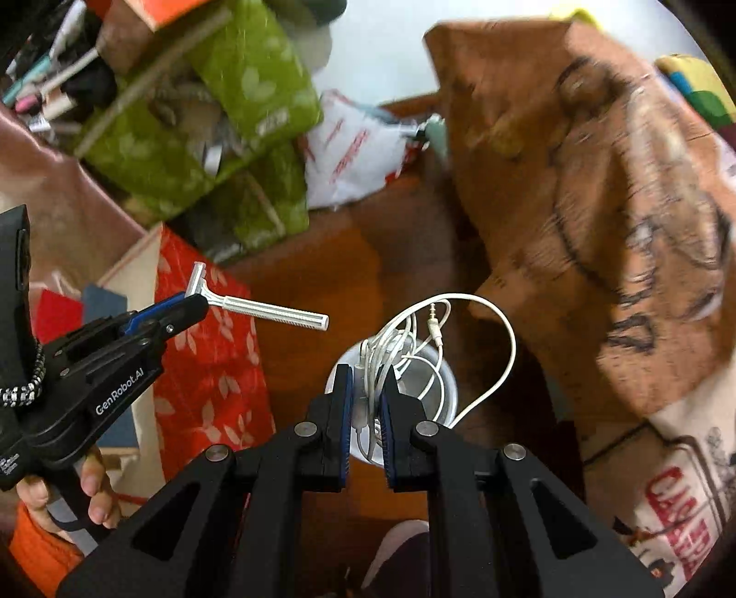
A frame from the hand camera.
- Give me the range from the camera to pixel (287, 227). Give it in inches.
- Its depth is about 28.4 inches.
- Give me the range from the camera to pixel (261, 98). Give it in inches.
- Its depth is about 13.2 inches.
- Give me the range from the camera to pixel (500, 222). Give it in inches.
- Its depth is about 11.0 inches.
- Give me the range from the camera to pixel (226, 100). Give it in inches.
- Its depth is about 12.5 inches.
- Give me the range from the camera to pixel (466, 370). Give it in inches.
- Its depth is about 20.6 inches.
